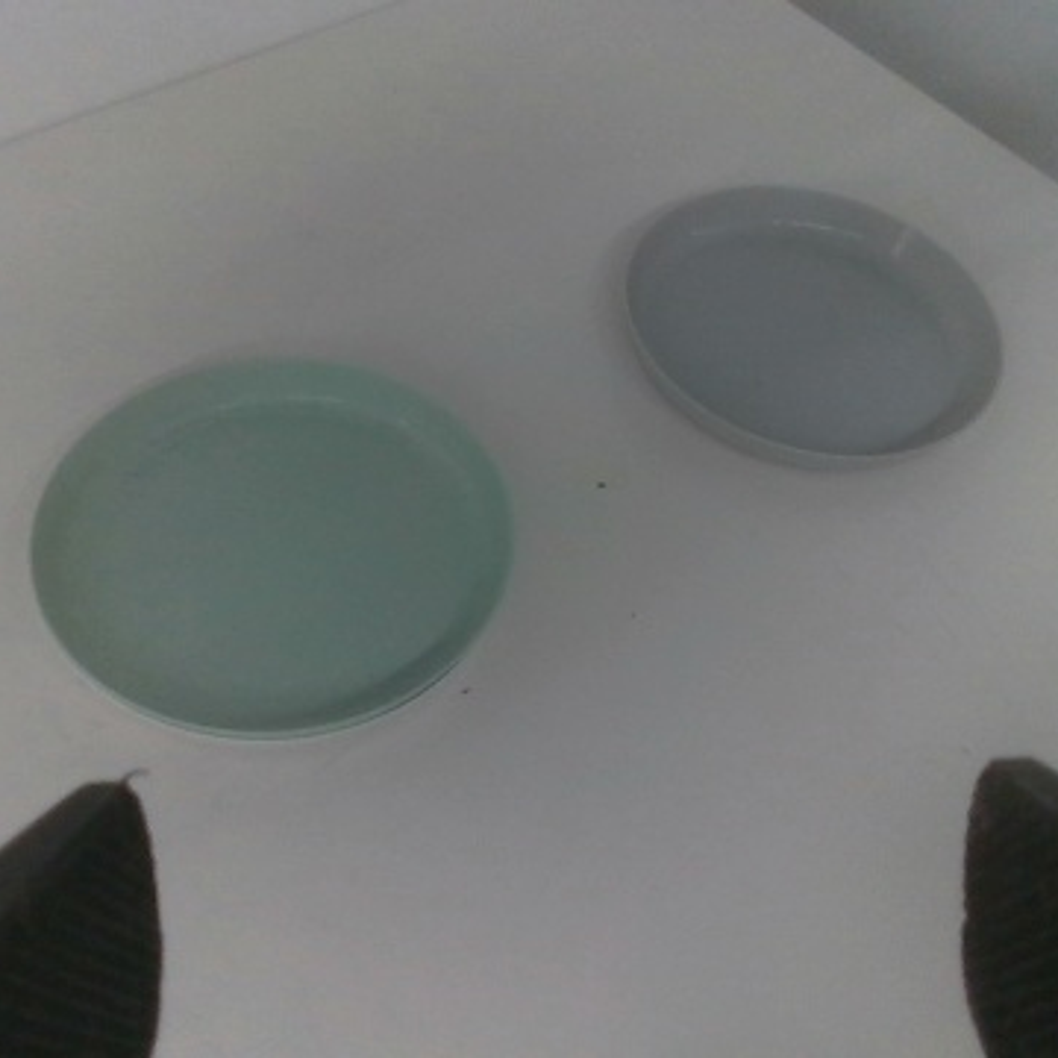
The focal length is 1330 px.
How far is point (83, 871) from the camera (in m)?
0.101
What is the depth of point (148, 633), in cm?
50.7
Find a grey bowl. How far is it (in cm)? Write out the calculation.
Position in the image: (812, 318)
Edge pixels: (633, 327), (994, 327)
Apparent span = 994 - 633 = 361 px
True span: about 17.7 cm
Depth = focal length * true span / apparent span = 1330 * 17.7 / 361 = 65.2 cm
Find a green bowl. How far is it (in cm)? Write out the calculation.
Position in the image: (268, 533)
Edge pixels: (33, 549), (509, 549)
Apparent span = 509 - 33 = 476 px
True span: about 18.5 cm
Depth = focal length * true span / apparent span = 1330 * 18.5 / 476 = 51.7 cm
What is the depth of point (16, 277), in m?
0.623
